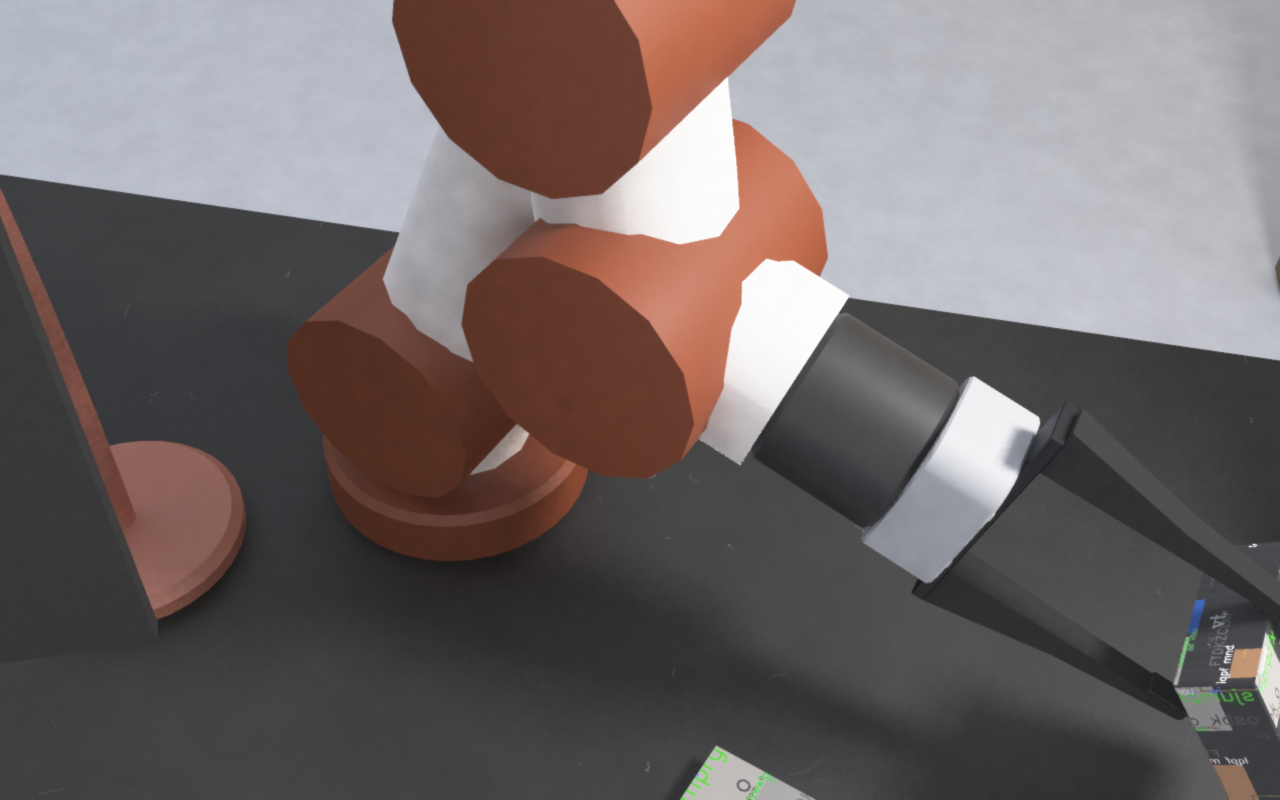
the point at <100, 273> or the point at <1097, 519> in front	The point at <1097, 519>
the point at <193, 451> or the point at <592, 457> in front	The point at <592, 457>
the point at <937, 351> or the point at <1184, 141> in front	The point at <937, 351>
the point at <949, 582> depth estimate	58 cm
